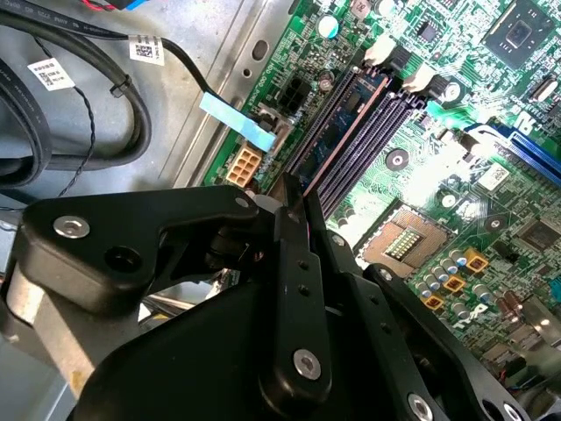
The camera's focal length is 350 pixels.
1. How far is the point at column 494, row 26 located from the white connector @ column 244, row 163? Report lengths in mm. Leave out the unit.
124
2. Not the pixel distance, the real one: how far is the point at column 510, row 404 from the ram @ column 344, row 115? Report lengths in mm. Leave out the unit.
122
3. What distance separates the point at column 510, row 404 from the camera? Report lengths in mm. Leave out the unit.
81
4. What's the range from the camera to the white connector @ column 244, row 163? Report lengths in mm. Leave out the unit.
164
5. For this image, determine the depth of the ram @ column 344, row 115. Report lengths in mm. Leave out the unit.
160
6. What's the additional depth of the point at column 125, row 118 compared with the point at column 127, row 313? Report lengths in mm. Leave out the unit.
109
7. Can you tell how far the point at column 494, row 26 is from the camera? Report lengths in mm. Leave out the unit.
148
